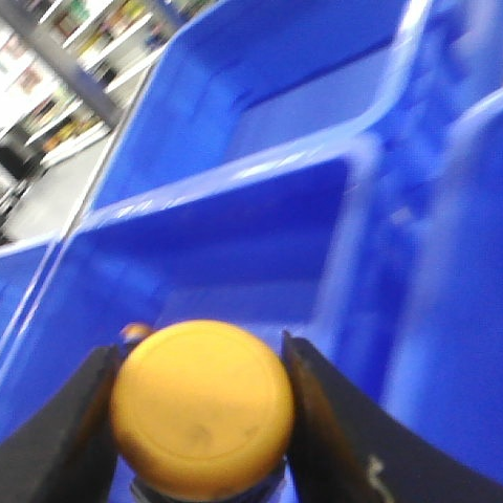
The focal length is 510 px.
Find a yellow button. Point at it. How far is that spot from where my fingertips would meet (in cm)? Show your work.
Where the fingertips would meet: at (204, 381), depth ≈ 11.7 cm
Yellow button: at (201, 406), depth ≈ 9.9 cm
Forward = object depth − fingertip depth = 9.9 − 11.7 = -1.8 cm
Right of the fingertips ≈ -0.1 cm
Down from the fingertips ≈ 0.0 cm
Total distance = √(forward² + right² + down²) = √((-1.8)² + (-0.1)² + 0.0²) = 1.8 cm
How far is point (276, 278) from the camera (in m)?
0.54
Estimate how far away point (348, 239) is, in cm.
28.8
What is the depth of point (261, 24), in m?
0.68
